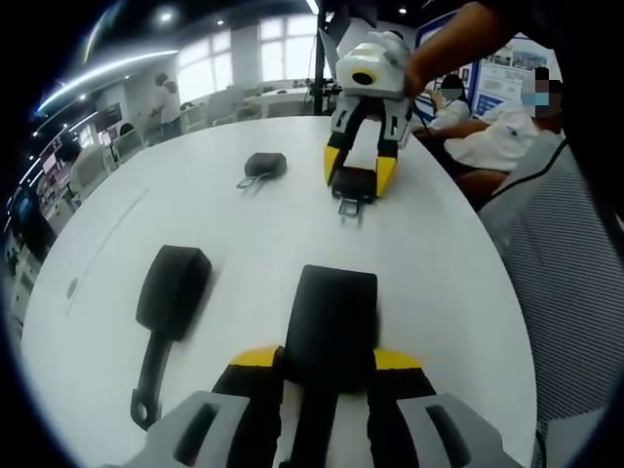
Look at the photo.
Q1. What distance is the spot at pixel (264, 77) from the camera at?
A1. 127.3 inches

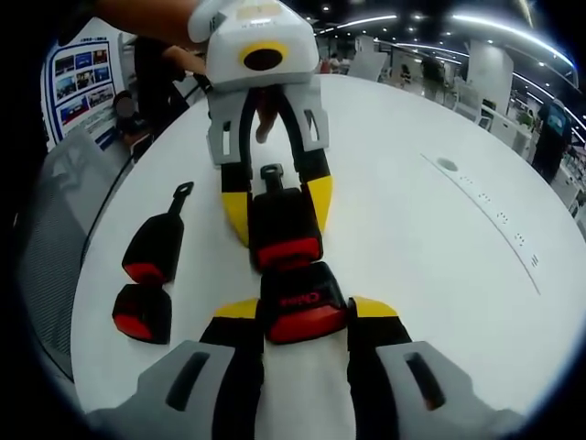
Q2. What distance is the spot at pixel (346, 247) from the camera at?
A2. 6.2 inches

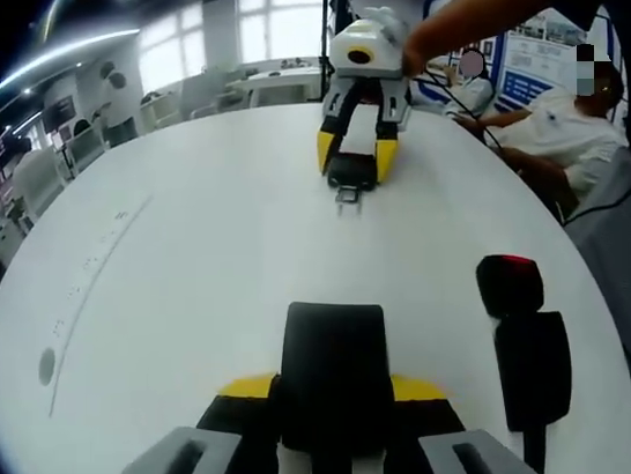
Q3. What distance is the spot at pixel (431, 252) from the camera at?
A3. 8.2 inches

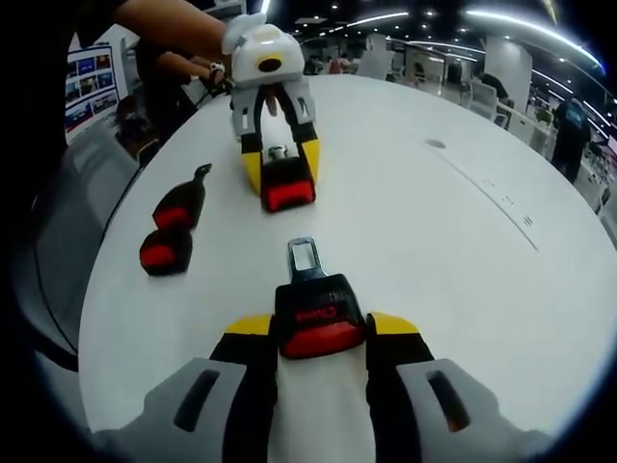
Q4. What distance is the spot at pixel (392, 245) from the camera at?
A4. 6.3 inches

